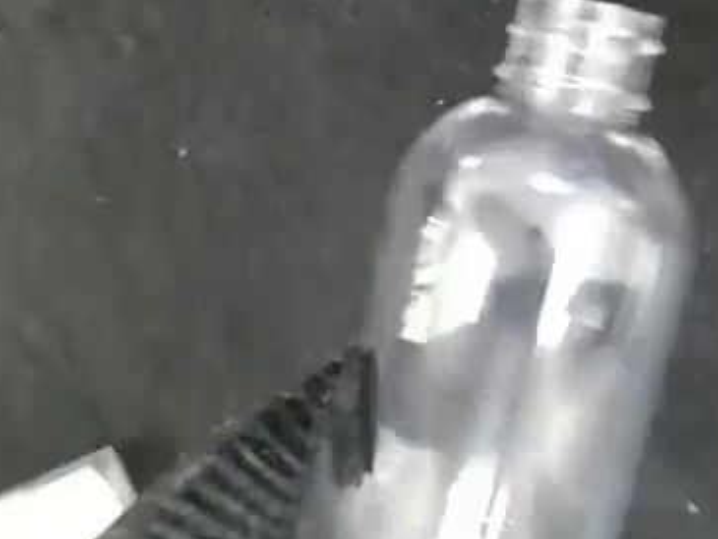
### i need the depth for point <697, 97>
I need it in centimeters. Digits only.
12.8

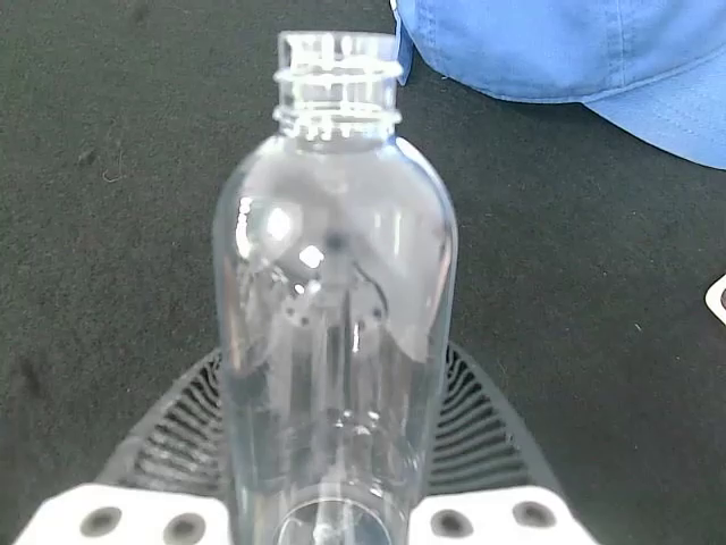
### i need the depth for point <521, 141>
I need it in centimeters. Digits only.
25.7

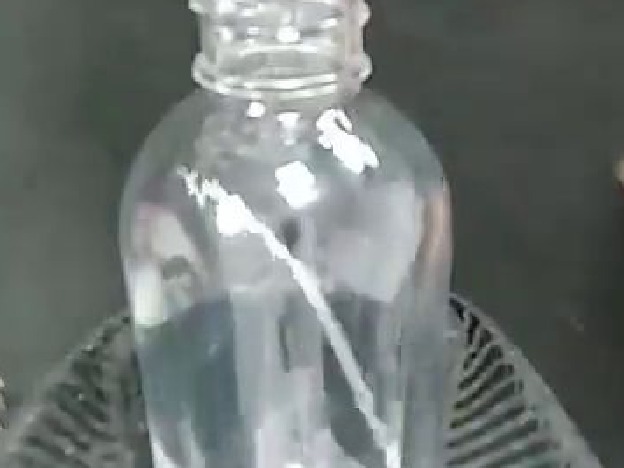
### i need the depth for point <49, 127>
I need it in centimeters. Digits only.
20.6

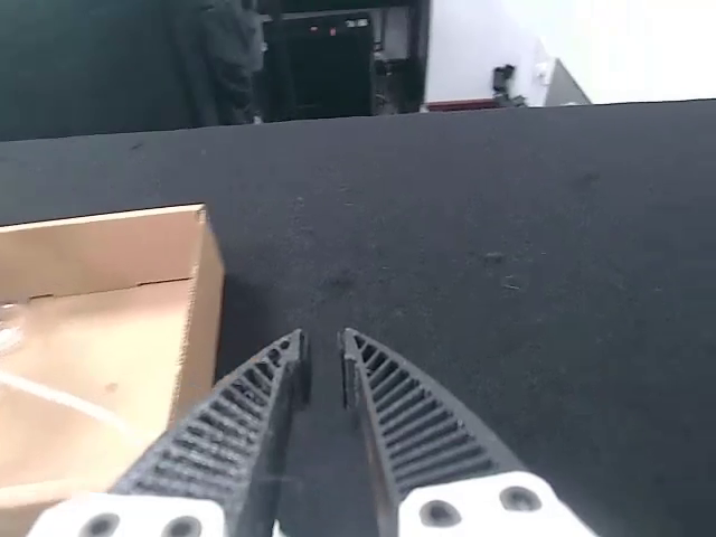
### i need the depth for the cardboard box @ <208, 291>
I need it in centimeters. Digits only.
24.1

